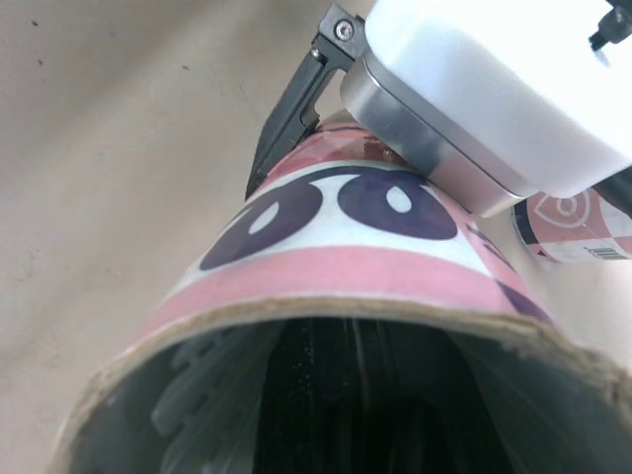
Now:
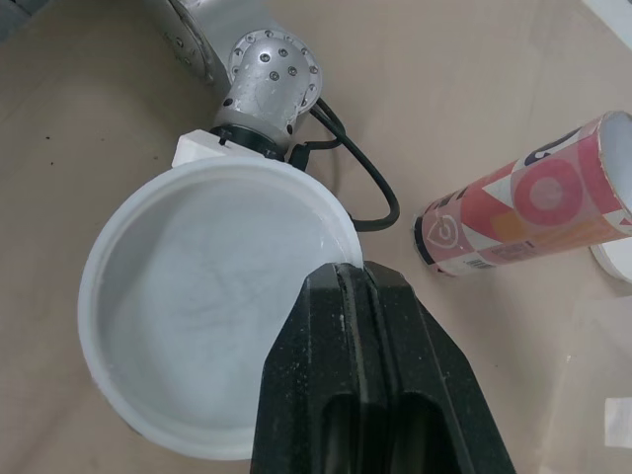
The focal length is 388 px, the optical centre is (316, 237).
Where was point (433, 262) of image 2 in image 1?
[535, 241]
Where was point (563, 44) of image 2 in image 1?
out of view
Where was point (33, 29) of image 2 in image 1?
out of view
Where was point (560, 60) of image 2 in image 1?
out of view
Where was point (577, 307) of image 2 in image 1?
out of view
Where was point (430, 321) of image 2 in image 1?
on the gripper
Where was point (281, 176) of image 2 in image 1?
moved
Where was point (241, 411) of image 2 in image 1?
out of view
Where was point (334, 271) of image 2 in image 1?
on the gripper
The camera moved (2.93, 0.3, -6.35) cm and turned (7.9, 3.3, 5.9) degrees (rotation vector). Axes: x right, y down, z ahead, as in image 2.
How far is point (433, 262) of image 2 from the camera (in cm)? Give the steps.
Same point in image 1: (535, 241)
Lens distortion: small
Corrected for the turn = (535, 241) rotated by (-7.9, -3.3, -5.9) degrees = (510, 273)
Disparity in x = 510 − 433 = 77 px
Pixels from centre = 510 − 316 = 194 px
Depth = (focal length × move right − pixels from centre × move ahead) / disparity = (388 × 2.93 − 194 × (-6.35)) / 77 = (1136.84 − (-1231.9)) / 77 = 2368.74 / 77 = 30.8 cm
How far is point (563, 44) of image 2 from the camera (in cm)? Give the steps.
Same point in image 1: out of view, so can't triangulate
Depth by eye ≈ 50.6 cm
